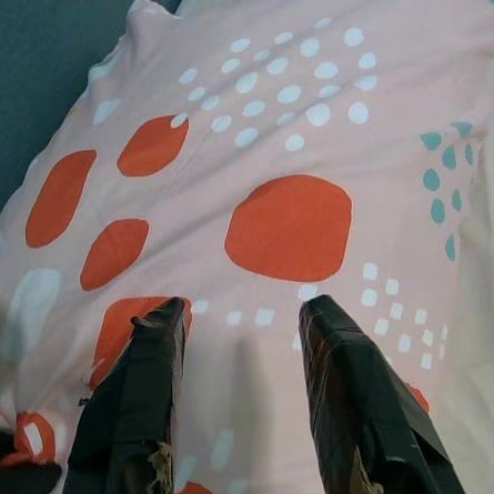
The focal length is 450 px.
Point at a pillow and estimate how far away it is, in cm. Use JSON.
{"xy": [285, 222], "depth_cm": 20.6}
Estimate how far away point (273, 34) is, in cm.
26.0
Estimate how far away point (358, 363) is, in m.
0.078
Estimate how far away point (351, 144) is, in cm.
22.4
